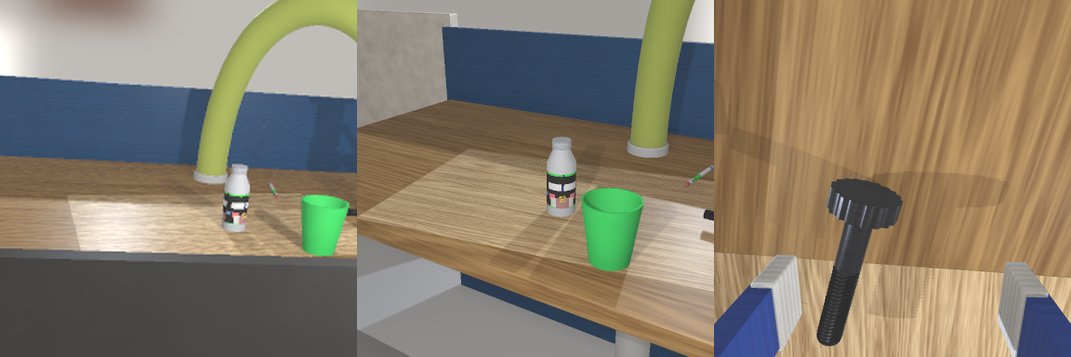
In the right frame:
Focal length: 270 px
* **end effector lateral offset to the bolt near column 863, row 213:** 2 cm left
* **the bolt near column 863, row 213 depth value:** 12 cm
